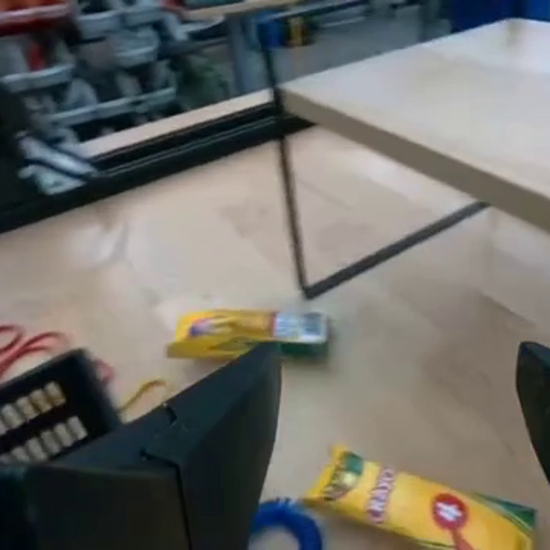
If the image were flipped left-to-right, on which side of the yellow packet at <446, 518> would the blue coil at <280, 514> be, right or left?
Right.
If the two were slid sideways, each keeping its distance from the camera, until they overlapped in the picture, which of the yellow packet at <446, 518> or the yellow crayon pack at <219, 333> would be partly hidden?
The yellow crayon pack.
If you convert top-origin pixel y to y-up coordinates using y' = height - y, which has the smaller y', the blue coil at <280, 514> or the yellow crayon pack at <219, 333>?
The blue coil.
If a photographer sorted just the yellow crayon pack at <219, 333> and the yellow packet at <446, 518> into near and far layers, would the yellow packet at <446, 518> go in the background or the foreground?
The foreground.
